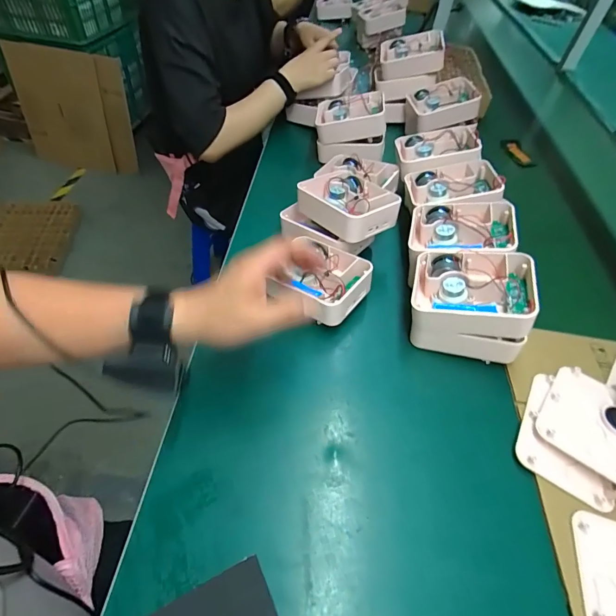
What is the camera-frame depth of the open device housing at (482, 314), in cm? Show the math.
Opposite edges: (410, 305), (539, 305)
True size across the line of sight: about 16.0 cm
Size in pixels = 539 - 410 = 129 px
Focal length: about 370 px
Depth = focal length * true size / size in pixels = 370 * 16.0 / 129 = 45.9 cm
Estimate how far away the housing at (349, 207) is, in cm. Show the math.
Opposite edges: (303, 180), (390, 228)
True size across the line of sight: about 14.2 cm
Size in pixels = sqrt((390 - 303)^2 + (228 - 180)^2) = 99 px
Depth = focal length * true size / size in pixels = 370 * 14.2 / 99 = 53.1 cm
